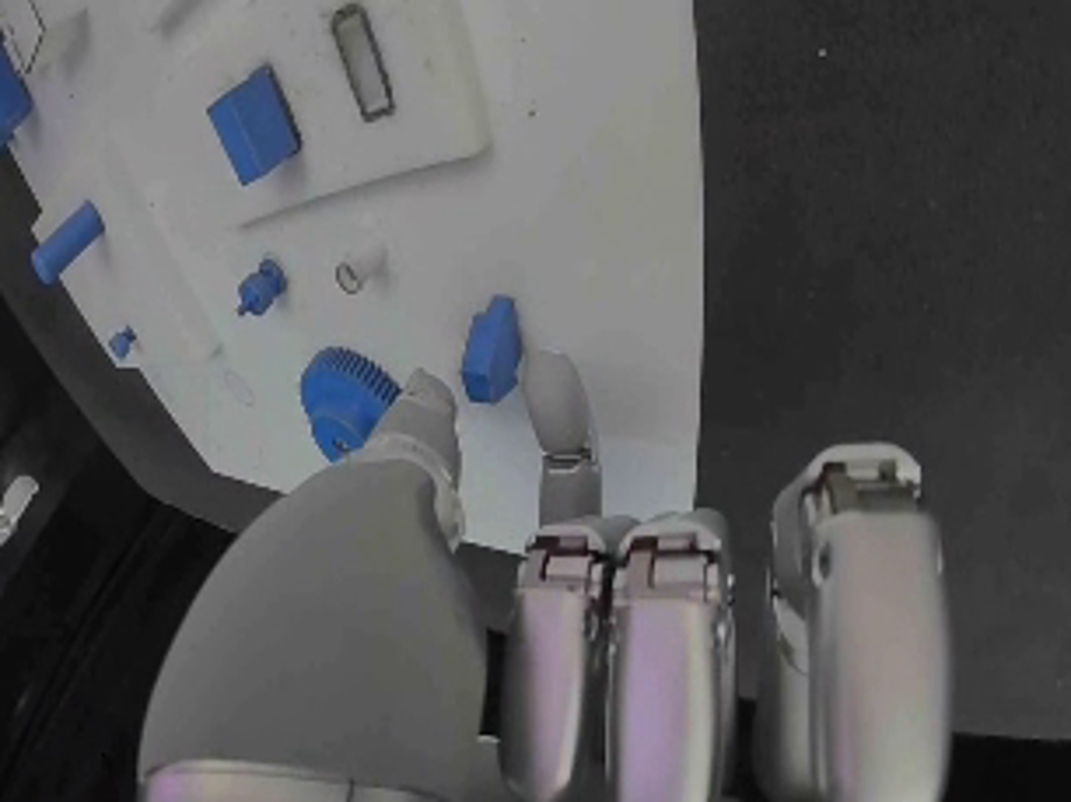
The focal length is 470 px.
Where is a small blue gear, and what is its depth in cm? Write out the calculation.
Position in the image: (344, 397)
Endpoints: (315, 432), (369, 358)
Span in pixels = sqrt((369 - 315)**2 + (432 - 358)**2) = 92 px
True span ~ 3.7 cm
Depth = focal length * true span / span in pixels = 470 * 3.7 / 92 = 18.9 cm
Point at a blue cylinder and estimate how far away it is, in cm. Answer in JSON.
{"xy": [82, 225], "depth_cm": 16.6}
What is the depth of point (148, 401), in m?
0.35
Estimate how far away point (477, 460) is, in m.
0.20
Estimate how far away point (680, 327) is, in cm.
12.3
